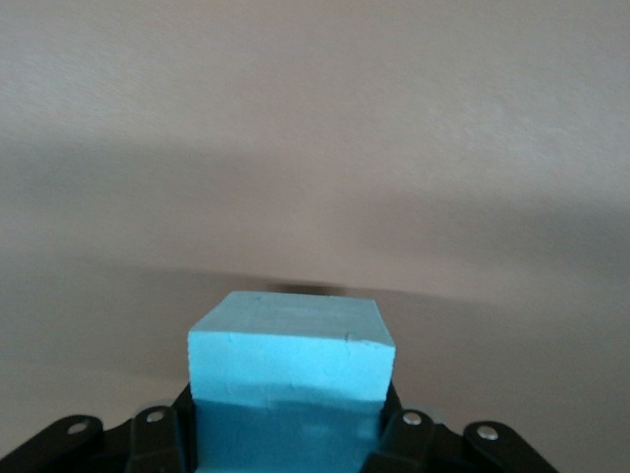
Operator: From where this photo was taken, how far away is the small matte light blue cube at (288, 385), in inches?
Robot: 5.0
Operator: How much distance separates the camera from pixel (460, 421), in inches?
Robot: 8.4
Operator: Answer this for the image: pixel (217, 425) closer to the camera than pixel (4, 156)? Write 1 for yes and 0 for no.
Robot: 1
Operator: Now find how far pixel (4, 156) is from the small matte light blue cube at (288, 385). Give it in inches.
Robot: 6.8
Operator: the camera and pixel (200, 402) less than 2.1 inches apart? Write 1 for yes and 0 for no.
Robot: 0
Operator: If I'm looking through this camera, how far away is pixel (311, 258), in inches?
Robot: 7.7
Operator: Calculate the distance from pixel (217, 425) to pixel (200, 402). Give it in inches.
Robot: 0.4
